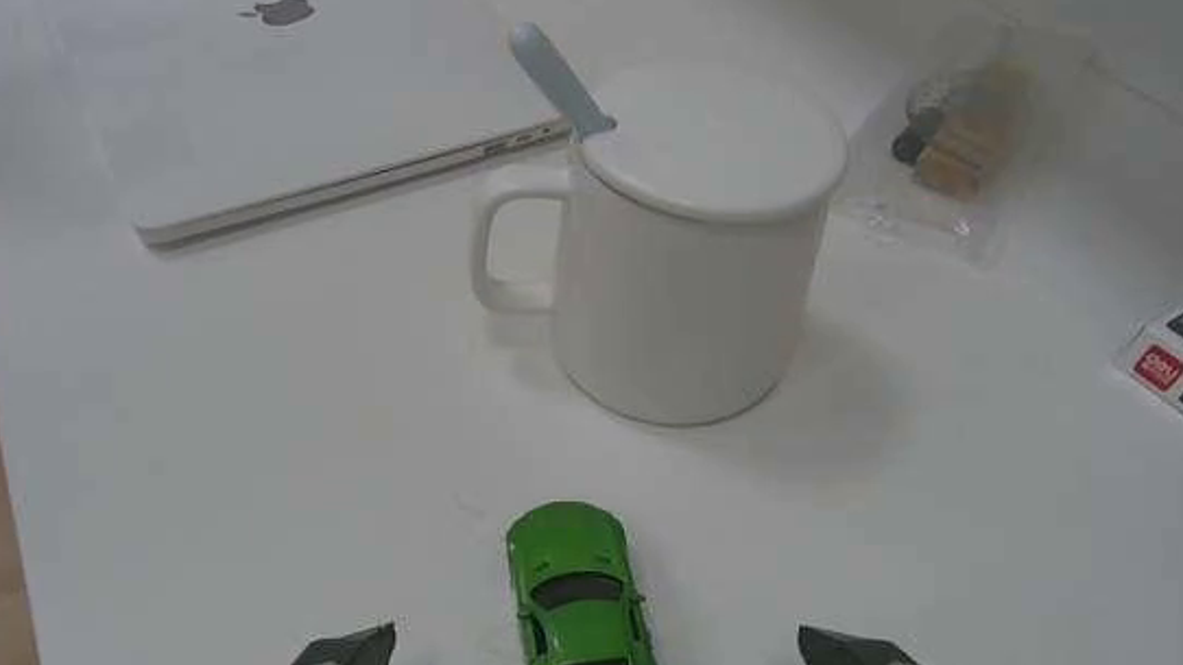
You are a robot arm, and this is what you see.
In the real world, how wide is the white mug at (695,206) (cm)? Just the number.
10.8
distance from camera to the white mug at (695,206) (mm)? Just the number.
240
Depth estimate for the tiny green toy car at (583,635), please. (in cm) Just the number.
23.5
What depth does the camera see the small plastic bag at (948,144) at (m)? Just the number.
0.402
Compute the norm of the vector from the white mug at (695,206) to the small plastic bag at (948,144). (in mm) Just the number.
231
